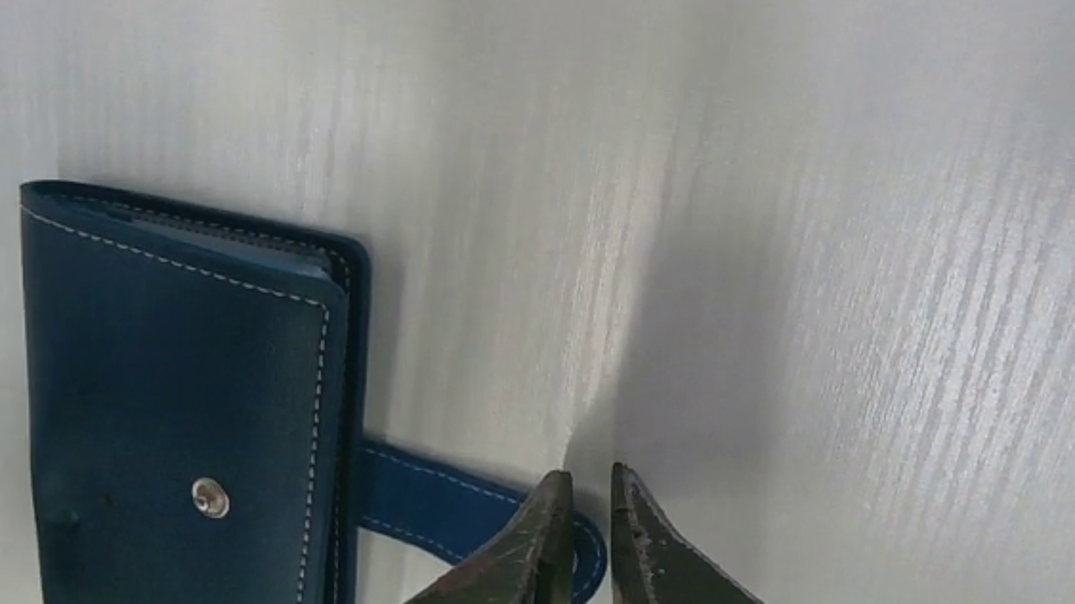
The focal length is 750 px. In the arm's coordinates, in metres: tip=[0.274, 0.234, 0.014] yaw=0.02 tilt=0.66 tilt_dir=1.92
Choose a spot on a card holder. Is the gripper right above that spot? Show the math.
Card holder: at (210, 474)
Going straight down, the gripper lands at: (596, 480)
Error right in the picture ≈ -0.075 m
Error up in the picture ≈ 0.001 m
Picture right, in the arm's axes = (cos(yaw), sin(yaw)) = (cos(0.02), sin(0.02)) = (1.000, 0.020)
Picture up, in the arm's axes = (-sin(yaw), cos(yaw)) = (-0.020, 1.000)
Move = error right × picture right + error up × picture up = -0.075 × (1.000, 0.020) + 0.001 × (-0.020, 1.000) = (-0.075, -0.001) m
Target = tip + move = (0.274, 0.234) + (-0.075, -0.001) = (0.199, 0.233) m
Distance to move = √((-0.075)² + (-0.001)²) = 0.075 m
Lined up (within 0.02 m)? 0.075 ≥ 0.02, so no
